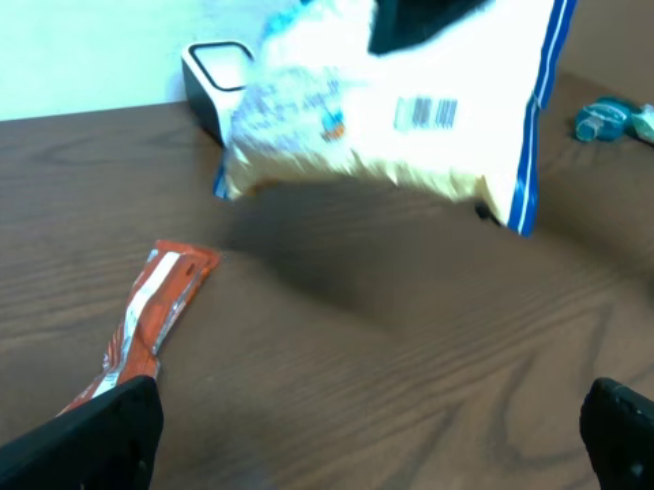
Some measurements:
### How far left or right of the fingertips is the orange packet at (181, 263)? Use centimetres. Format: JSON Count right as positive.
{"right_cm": -15.1}

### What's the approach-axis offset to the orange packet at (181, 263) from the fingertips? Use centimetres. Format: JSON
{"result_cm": 24.4}

